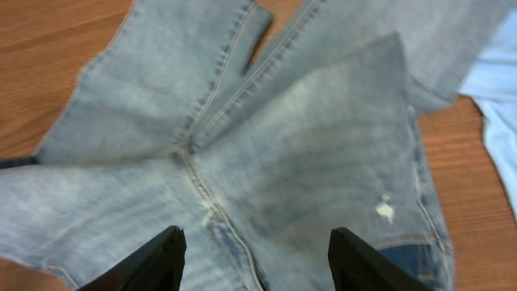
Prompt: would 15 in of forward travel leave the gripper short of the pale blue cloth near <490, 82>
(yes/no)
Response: No.

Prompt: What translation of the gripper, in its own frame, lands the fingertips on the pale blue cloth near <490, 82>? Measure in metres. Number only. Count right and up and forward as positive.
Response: (0.231, 0.021, 0.189)

